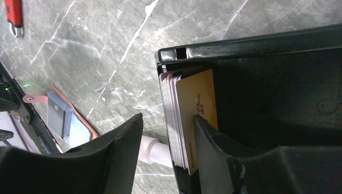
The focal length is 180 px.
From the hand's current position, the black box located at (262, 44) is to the right.
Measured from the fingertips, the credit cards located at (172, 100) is 1 in away.
